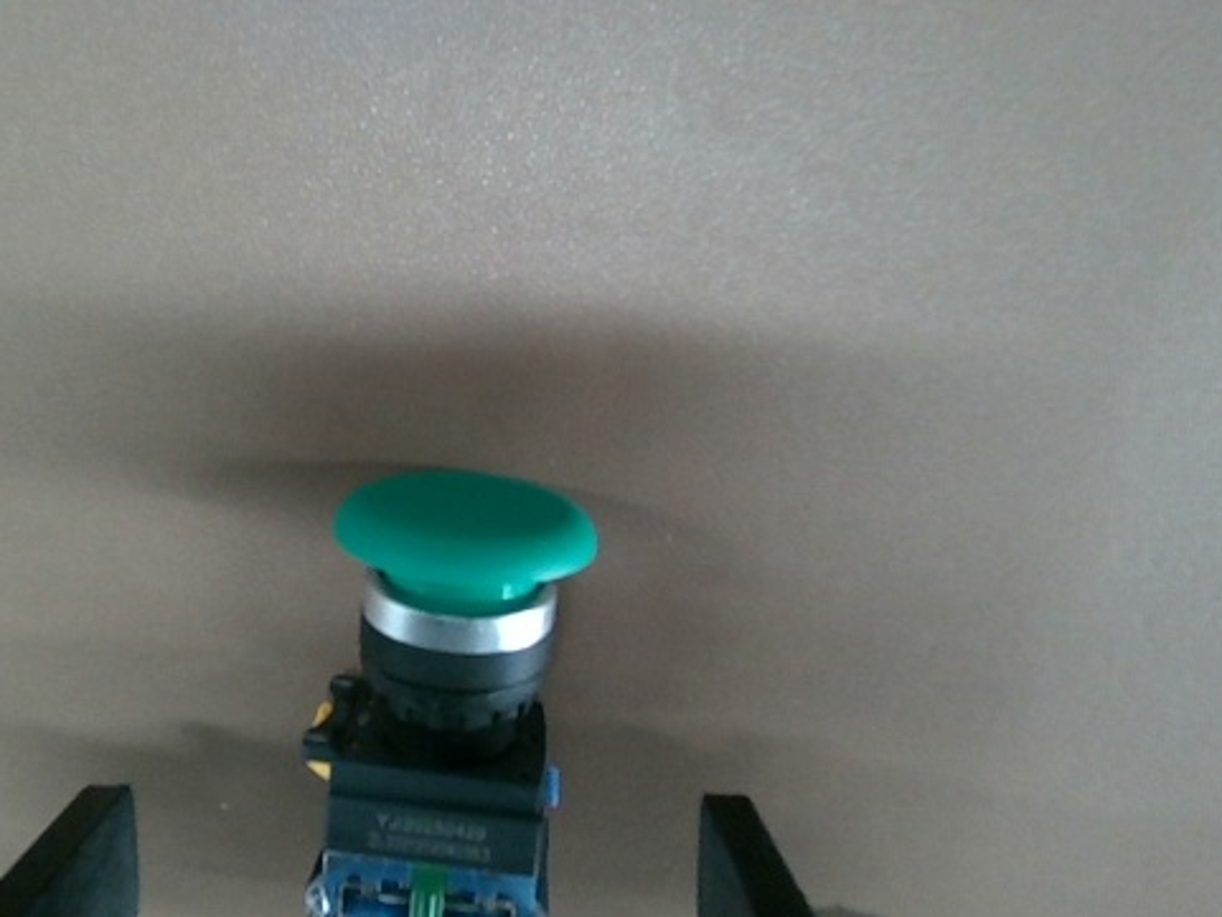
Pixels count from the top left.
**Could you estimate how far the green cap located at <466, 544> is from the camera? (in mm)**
142 millimetres

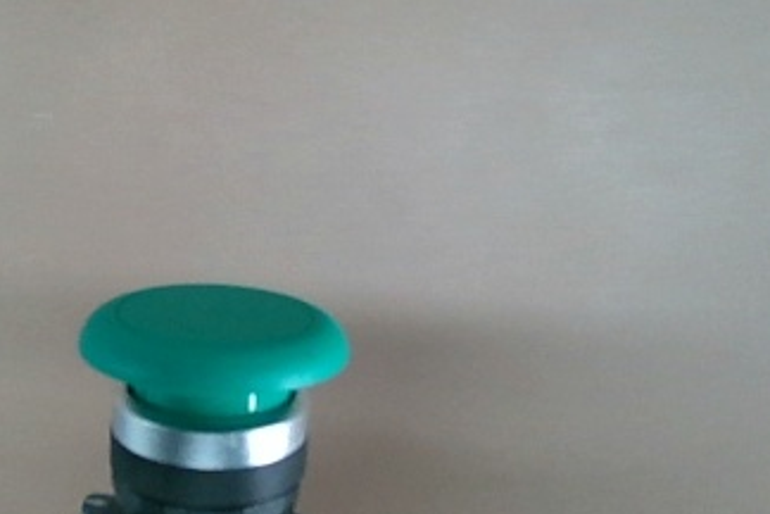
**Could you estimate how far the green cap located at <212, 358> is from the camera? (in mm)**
128 millimetres

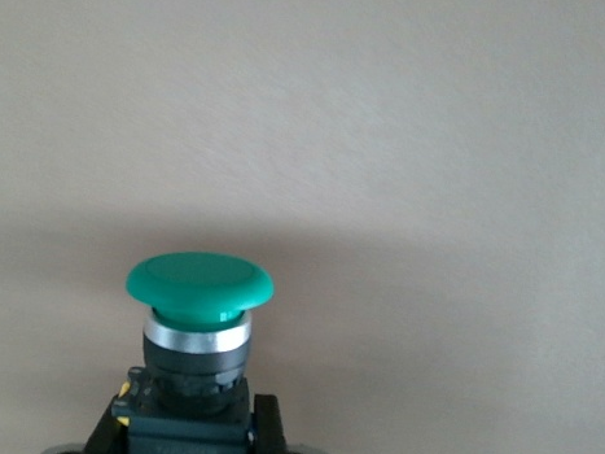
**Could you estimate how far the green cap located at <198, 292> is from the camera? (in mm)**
128 millimetres

